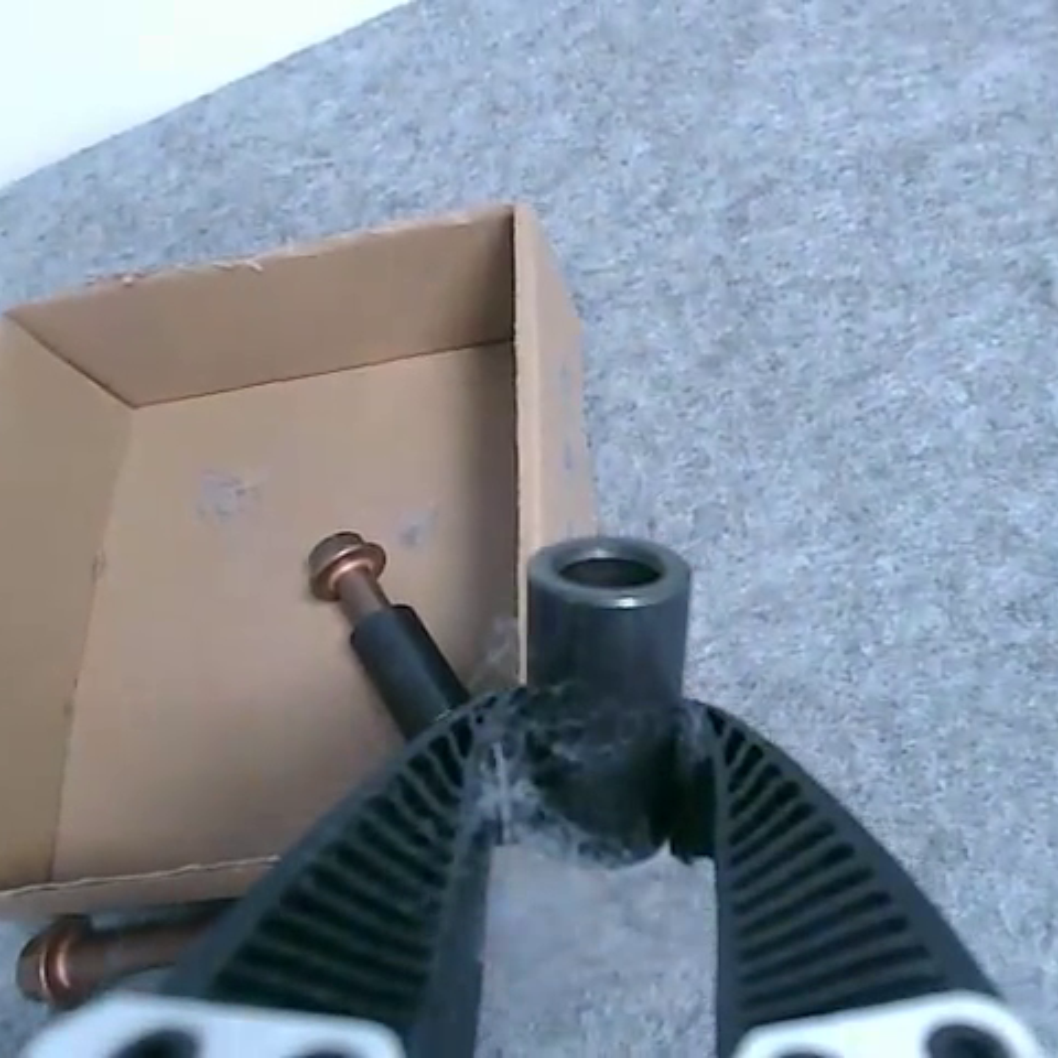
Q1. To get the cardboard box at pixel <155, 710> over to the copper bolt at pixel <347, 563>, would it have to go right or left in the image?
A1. Right.

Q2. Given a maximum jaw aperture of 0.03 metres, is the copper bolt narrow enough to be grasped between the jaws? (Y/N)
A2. Y.

